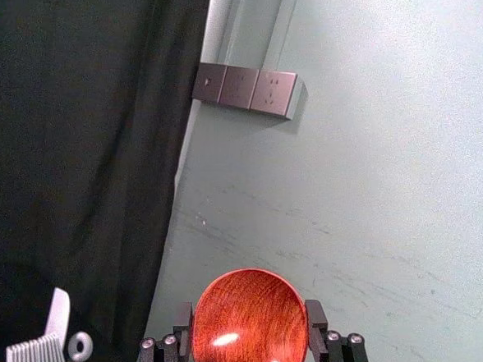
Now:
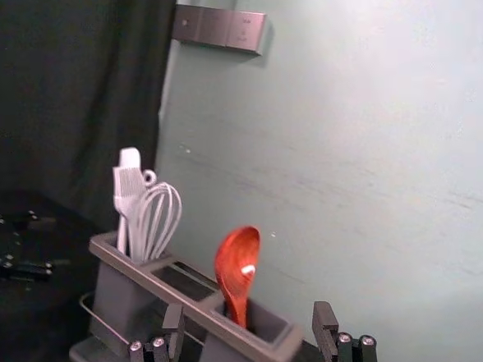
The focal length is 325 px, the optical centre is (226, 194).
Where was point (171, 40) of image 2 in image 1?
[192, 100]
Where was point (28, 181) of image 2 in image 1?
[20, 252]
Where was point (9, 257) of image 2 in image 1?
out of view
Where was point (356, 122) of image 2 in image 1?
[412, 208]
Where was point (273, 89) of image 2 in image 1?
[304, 160]
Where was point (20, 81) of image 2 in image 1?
[18, 145]
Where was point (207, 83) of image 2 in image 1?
[229, 147]
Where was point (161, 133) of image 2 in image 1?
[176, 199]
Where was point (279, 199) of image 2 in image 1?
[309, 293]
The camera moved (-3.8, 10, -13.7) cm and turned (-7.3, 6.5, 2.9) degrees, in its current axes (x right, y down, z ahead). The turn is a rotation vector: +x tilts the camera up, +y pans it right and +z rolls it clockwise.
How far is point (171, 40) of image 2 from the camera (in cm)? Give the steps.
In image 1: (192, 100)
Lens distortion: small
With the camera's turn undone = (192, 100) rotated by (7.3, -6.5, -2.9) degrees = (145, 54)
Disparity in x = 145 − 171 = -26 px
Pixels from centre = 145 − 226 = -81 px
Depth = (focal length × move right − pixels from centre × move ahead) / disparity = (325 × (-3.8) − (-81) × (-13.7)) / (-26) = (-1235 − 1109.7) / (-26) = -2344.7 / (-26) = 90.2 cm
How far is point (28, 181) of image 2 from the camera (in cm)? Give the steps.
In image 1: (20, 252)
Lens distortion: small
With the camera's turn undone = (20, 252) rotated by (7.3, -6.5, -2.9) degrees = (-29, 225)
Disparity in x = -29 − 28 = -57 px
Pixels from centre = -29 − 226 = -255 px
Depth = (focal length × move right − pixels from centre × move ahead) / disparity = (325 × (-3.8) − (-255) × (-13.7)) / (-57) = (-1235 − 3493.5) / (-57) = -4728.5 / (-57) = 83.0 cm
